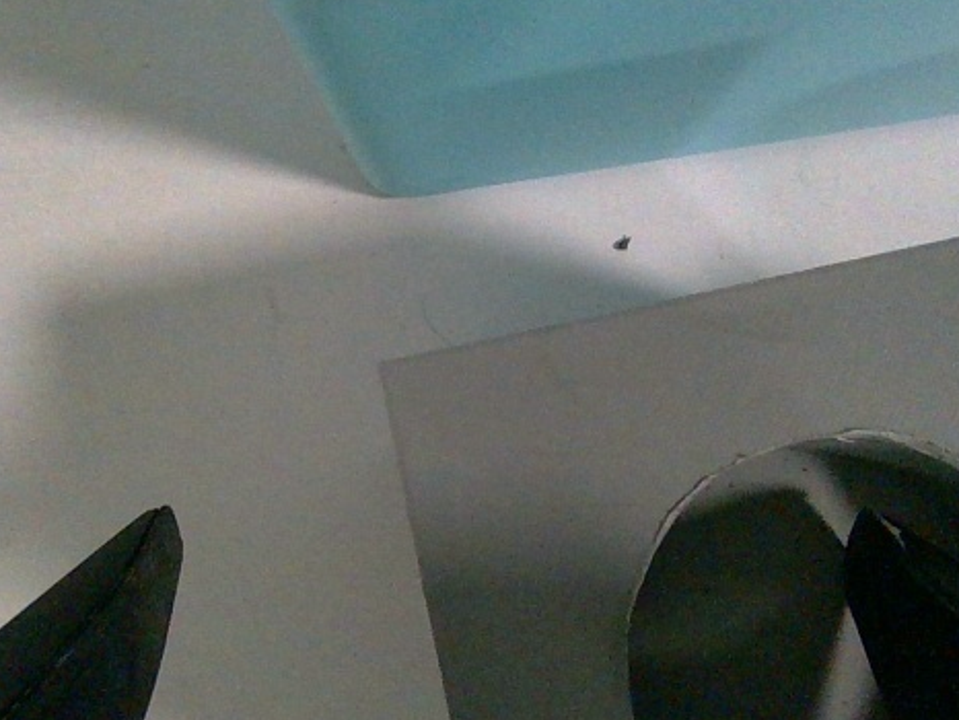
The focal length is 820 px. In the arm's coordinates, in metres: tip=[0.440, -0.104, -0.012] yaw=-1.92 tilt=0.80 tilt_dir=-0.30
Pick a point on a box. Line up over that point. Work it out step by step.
Box: at (511, 9)
Going straight down, the gripper lands at: (493, 518)
Gap right in the image ≈ 0.002 m
Gap up in the image ≈ 0.064 m
Image right, in the arm's axes = (cos(yaw), sin(yaw)) = (cos(-1.92), sin(-1.92)) = (-0.342, -0.940)
Image up, in the arm's axes = (-sin(yaw), cos(yaw)) = (0.940, -0.342)
Move = gap right × image right + gap up × image up = 0.002 × (-0.342, -0.940) + 0.064 × (0.940, -0.342) = (0.059, -0.024) m
New position = tip + move = (0.440, -0.104) + (0.059, -0.024) = (0.499, -0.128) m
Length of the move = √(0.059² + (-0.024)²) = 0.064 m
Lined up already (within 0.02 m)? 0.064 ≥ 0.02, so no
